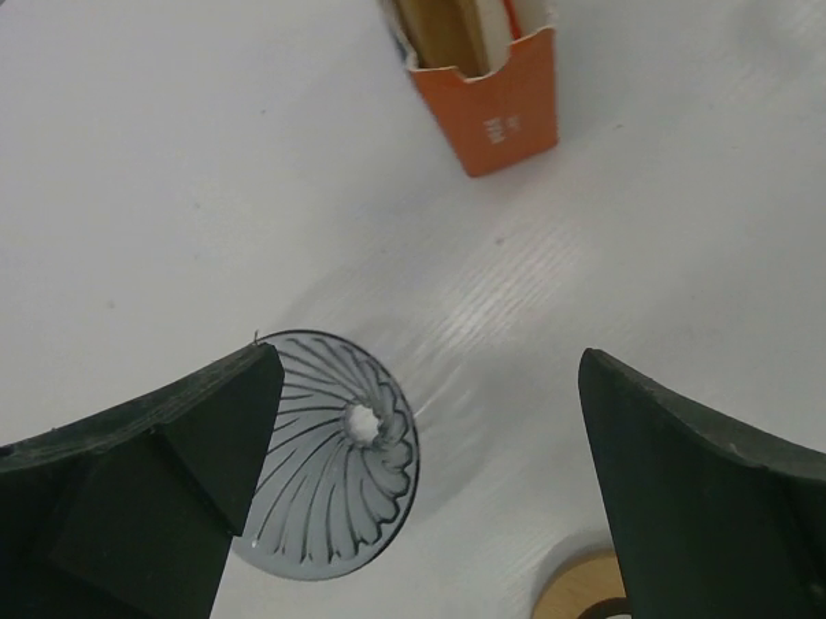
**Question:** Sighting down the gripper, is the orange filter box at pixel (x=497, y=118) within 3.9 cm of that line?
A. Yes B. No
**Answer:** A. Yes

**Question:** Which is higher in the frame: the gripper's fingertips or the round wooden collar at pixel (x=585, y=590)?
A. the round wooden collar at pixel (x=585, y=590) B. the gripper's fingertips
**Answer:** B. the gripper's fingertips

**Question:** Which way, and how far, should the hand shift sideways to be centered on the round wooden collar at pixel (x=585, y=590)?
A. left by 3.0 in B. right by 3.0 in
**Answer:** B. right by 3.0 in

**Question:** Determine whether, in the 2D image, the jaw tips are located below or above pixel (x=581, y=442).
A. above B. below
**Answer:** A. above

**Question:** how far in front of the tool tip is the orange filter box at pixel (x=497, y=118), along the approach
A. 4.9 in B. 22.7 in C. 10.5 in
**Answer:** A. 4.9 in

